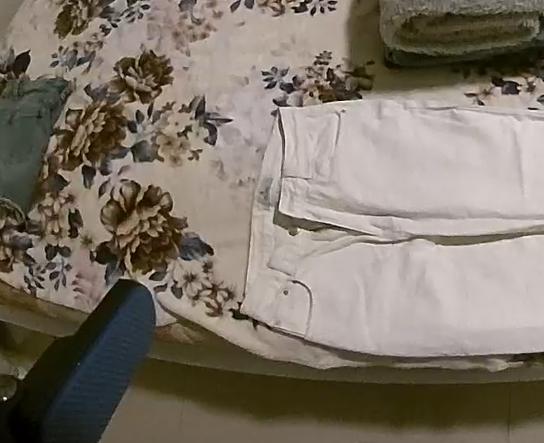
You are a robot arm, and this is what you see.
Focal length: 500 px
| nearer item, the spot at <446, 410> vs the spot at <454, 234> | the spot at <454, 234> |
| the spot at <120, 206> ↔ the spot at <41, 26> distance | 59.5 cm |
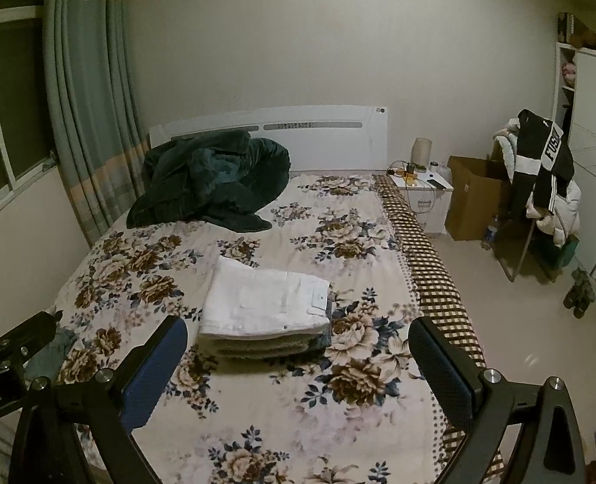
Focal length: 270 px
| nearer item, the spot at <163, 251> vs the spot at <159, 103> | the spot at <163, 251> |
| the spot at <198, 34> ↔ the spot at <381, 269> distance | 193.7 cm |
